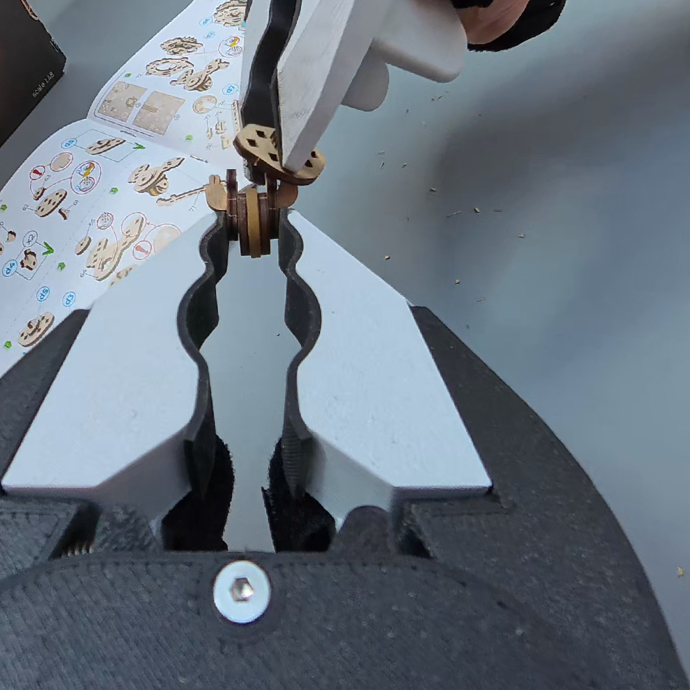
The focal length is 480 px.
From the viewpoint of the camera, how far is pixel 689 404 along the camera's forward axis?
18.9 centimetres

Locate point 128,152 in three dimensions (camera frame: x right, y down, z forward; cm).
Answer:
(-12.7, -11.2, 24.4)

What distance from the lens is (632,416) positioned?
18.9 centimetres

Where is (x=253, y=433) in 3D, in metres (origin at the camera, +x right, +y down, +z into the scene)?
(-0.039, 0.033, 0.196)

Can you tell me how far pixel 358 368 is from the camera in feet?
0.280

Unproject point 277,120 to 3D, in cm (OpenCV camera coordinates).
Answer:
(-1.9, -6.2, 12.1)

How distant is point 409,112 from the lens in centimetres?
24.3

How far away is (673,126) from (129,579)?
26.6 centimetres

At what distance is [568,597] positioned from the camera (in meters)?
0.065

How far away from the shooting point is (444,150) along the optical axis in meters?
0.233

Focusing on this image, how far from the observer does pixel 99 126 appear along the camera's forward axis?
0.856ft

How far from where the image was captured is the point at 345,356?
0.087m

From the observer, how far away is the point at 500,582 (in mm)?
64
